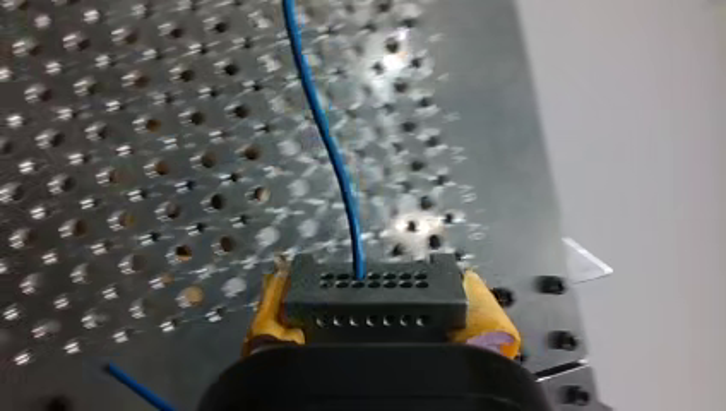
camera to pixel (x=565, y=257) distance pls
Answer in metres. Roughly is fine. 0.27 metres
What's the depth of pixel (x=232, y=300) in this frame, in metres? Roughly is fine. 0.24 metres
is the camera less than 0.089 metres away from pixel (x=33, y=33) no
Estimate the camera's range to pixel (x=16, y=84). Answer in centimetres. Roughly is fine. 22 centimetres
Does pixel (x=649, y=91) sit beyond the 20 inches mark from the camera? no
